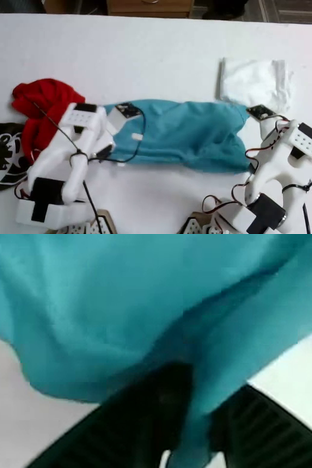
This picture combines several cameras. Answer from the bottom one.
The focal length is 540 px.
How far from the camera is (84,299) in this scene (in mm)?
129

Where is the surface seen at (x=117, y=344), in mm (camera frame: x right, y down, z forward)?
(-9, -2, 134)

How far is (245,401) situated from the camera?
0.120 metres

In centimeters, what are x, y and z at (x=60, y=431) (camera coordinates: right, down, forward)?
(-2.6, 2.2, 15.8)

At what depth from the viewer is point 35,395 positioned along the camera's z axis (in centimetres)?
15.0

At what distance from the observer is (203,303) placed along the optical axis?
0.129 m

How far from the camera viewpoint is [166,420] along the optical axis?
121 mm

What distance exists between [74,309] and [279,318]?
4.8 centimetres

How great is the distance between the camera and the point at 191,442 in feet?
0.427

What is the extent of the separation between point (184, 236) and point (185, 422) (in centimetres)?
4.3

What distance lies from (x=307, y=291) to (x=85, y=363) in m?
0.057

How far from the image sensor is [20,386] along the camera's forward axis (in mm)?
148

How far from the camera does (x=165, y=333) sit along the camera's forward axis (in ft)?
0.438

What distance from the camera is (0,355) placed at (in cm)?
14.2

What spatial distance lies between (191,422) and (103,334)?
0.030 m

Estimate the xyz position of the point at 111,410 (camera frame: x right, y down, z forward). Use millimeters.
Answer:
(-9, 12, 116)
